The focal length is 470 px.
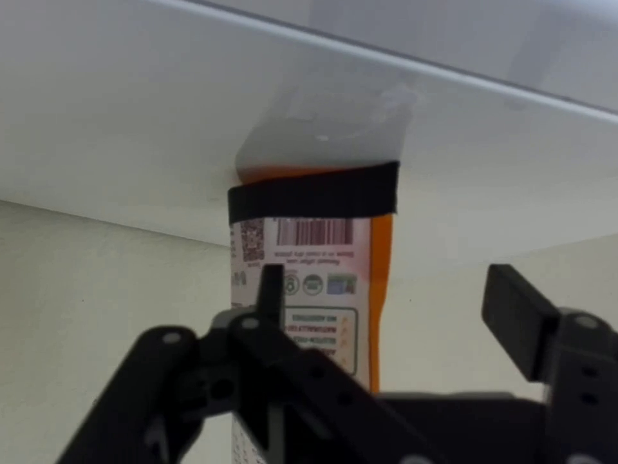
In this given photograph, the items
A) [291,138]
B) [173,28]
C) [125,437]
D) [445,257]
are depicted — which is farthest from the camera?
[445,257]

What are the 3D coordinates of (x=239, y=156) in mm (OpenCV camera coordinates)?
(-27, -30, 187)

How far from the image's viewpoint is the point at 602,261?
51.8 cm

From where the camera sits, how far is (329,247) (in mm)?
177

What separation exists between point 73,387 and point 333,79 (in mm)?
384

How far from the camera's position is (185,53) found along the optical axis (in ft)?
0.39

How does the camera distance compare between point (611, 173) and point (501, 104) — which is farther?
point (611, 173)

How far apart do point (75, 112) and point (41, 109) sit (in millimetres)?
14

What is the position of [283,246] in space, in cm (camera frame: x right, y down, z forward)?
(-1.0, 0.6, 18.2)

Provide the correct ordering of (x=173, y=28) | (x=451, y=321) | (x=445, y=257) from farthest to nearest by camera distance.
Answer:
(x=451, y=321), (x=445, y=257), (x=173, y=28)

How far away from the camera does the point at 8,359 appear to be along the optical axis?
389mm

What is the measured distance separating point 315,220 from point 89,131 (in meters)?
0.10

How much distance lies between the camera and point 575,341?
0.365ft

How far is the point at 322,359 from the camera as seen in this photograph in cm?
9.8

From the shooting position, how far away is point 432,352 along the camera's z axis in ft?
1.53

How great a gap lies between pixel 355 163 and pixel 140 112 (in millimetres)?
78

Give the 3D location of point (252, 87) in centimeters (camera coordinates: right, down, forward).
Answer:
(-1.5, -4.0, 12.9)

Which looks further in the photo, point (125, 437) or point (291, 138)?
point (291, 138)

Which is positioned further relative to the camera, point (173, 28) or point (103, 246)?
point (103, 246)

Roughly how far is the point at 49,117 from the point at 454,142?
148mm

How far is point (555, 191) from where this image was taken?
6.77 inches

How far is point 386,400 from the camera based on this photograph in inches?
3.70

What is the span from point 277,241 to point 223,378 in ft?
0.25
